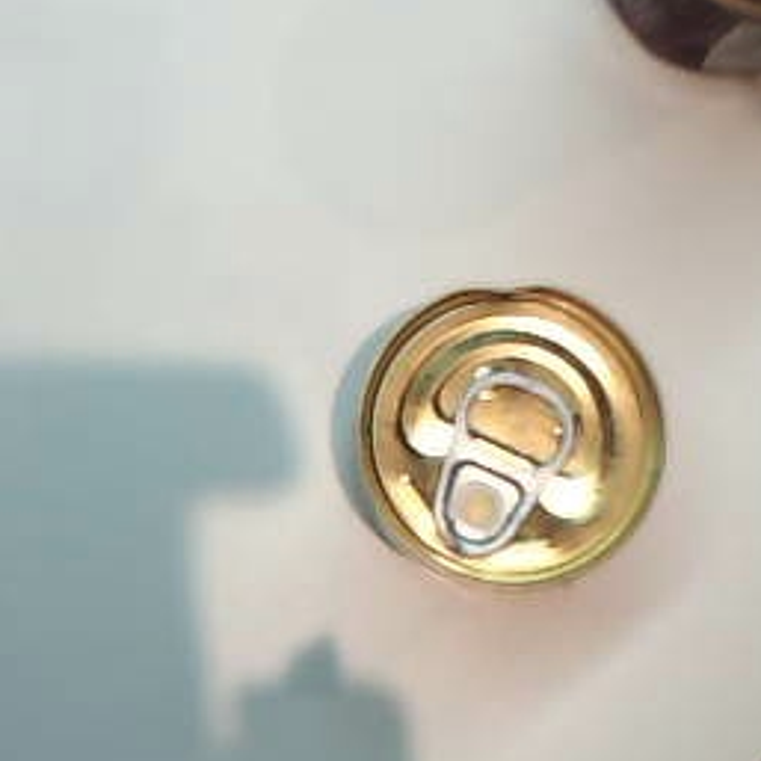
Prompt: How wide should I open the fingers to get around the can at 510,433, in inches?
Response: 2.1 inches

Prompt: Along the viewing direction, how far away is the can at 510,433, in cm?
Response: 23.4 centimeters

